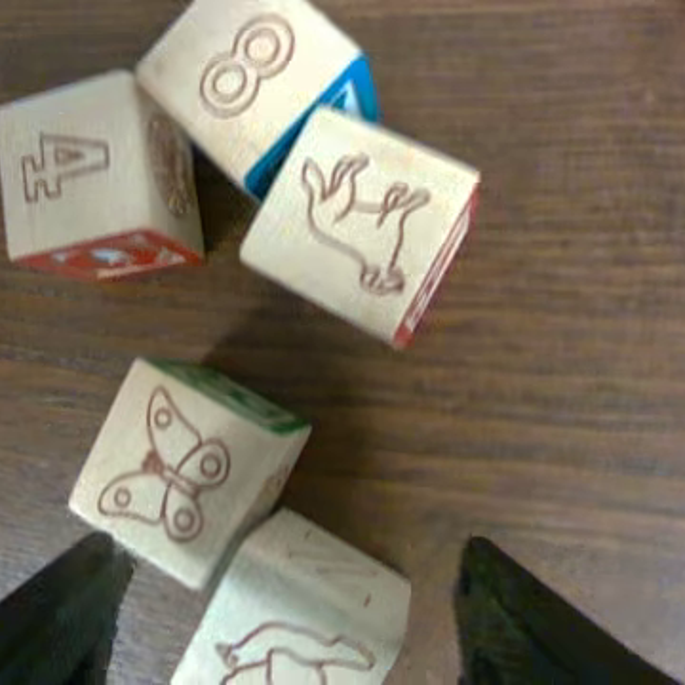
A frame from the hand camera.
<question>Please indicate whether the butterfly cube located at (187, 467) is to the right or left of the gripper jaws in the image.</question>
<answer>left</answer>
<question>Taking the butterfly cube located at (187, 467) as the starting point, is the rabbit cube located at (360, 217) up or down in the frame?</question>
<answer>up</answer>
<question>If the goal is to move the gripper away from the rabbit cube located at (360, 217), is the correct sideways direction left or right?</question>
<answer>left</answer>
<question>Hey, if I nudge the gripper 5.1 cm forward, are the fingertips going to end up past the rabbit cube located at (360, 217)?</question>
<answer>yes</answer>
